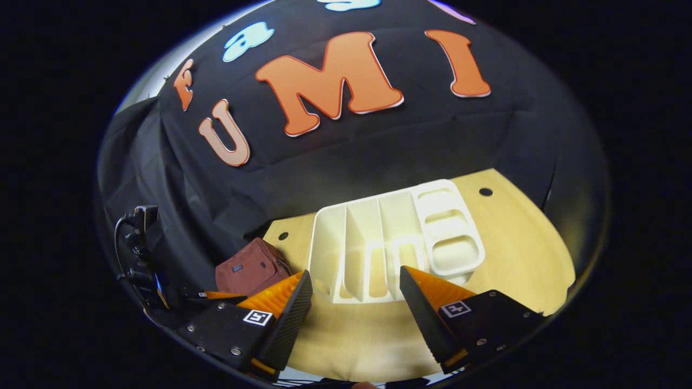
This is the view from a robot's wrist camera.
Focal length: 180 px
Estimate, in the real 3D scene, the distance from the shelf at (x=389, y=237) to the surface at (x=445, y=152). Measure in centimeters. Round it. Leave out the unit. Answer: 38
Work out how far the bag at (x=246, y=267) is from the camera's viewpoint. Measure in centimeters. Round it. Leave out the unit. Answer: 52
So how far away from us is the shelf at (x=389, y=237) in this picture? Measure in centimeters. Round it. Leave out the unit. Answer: 53
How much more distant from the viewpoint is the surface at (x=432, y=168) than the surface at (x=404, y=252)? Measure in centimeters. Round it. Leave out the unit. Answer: 9
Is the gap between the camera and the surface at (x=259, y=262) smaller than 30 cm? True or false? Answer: False
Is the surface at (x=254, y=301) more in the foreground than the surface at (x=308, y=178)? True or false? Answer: True
